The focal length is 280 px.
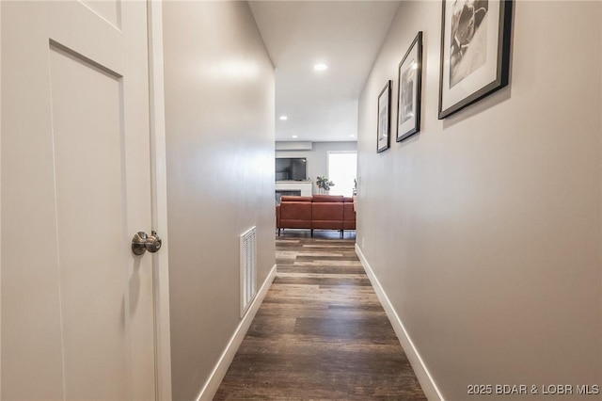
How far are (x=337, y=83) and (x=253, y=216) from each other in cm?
250

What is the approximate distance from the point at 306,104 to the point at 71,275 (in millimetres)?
4800

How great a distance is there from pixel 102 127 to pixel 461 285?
1.32m

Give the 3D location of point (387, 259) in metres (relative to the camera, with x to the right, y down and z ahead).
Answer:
(0.73, 0.50, 2.41)

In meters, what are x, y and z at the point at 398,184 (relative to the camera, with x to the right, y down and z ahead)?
(0.71, -0.11, 2.07)

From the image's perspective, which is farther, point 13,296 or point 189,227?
point 189,227

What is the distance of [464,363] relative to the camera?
1.11 metres

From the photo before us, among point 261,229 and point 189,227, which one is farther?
point 261,229

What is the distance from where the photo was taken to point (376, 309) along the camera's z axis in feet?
8.17

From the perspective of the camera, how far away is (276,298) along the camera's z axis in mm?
2705

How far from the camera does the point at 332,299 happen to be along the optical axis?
8.82ft

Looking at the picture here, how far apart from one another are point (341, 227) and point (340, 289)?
2.86 m

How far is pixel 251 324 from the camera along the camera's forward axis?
2.22 metres

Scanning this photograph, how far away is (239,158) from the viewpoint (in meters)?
1.90

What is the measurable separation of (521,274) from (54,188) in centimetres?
118

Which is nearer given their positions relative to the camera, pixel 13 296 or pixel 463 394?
pixel 13 296

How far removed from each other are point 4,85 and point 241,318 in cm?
182

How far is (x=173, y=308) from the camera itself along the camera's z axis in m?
1.09

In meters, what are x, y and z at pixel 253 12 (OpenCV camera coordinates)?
(-0.37, -1.46, 2.20)

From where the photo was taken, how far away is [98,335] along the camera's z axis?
0.71 m

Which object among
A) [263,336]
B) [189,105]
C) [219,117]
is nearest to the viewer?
[189,105]

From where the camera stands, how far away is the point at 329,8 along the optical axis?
7.12 feet

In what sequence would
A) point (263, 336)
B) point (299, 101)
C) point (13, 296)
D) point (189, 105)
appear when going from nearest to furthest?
point (13, 296) → point (189, 105) → point (263, 336) → point (299, 101)
